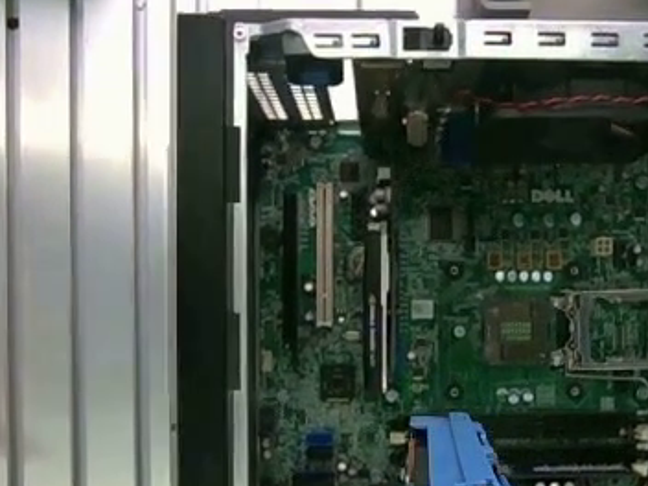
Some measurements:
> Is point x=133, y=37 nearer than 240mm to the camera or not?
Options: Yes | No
No
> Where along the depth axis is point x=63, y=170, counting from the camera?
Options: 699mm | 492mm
492mm
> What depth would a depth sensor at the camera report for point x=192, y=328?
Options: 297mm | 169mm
297mm
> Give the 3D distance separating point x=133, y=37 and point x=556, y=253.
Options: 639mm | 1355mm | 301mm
301mm
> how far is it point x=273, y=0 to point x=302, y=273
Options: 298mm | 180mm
180mm
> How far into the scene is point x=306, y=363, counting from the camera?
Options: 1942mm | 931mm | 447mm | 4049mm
447mm
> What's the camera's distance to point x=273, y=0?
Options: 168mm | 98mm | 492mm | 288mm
492mm
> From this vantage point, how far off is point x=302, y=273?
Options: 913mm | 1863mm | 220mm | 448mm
448mm
